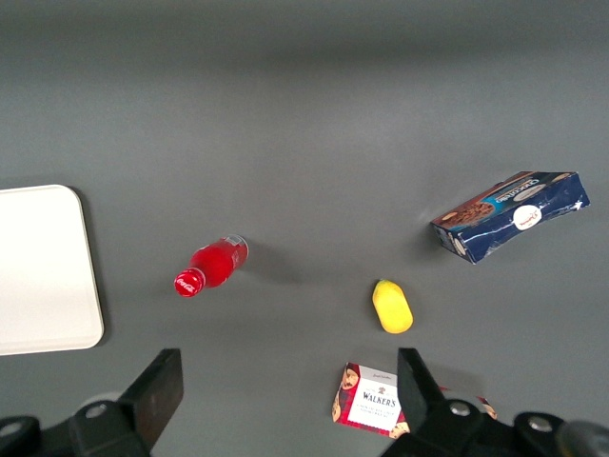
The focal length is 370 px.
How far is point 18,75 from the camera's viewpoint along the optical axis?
546mm

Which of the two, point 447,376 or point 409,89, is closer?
point 409,89

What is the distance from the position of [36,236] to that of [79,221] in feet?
0.252

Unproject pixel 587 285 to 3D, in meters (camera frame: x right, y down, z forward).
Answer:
(0.430, 0.087, 0.561)

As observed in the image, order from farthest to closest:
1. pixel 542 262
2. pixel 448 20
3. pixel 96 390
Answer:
pixel 96 390 → pixel 542 262 → pixel 448 20

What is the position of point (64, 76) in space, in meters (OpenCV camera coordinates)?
(-0.367, -0.228, 0.544)

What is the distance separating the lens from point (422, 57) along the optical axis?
1.718ft

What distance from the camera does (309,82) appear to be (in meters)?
0.533

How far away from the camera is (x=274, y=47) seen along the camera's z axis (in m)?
0.528

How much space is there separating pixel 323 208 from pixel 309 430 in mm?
375

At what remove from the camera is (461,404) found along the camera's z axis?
94mm

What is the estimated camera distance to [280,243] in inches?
22.37

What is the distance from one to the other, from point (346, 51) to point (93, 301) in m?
0.552

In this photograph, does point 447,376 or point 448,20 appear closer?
point 448,20

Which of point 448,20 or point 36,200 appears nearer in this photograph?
point 448,20

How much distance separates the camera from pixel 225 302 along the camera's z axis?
58.5 centimetres

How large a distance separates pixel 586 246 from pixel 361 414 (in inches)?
16.91

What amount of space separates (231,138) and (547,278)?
529mm

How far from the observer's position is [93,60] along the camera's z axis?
53.9 cm

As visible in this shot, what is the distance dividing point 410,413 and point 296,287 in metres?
0.463

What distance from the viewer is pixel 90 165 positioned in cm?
56.2

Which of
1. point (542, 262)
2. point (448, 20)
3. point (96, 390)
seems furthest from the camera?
point (96, 390)

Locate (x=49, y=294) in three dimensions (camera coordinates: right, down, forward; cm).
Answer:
(-42.1, 10.7, 59.0)
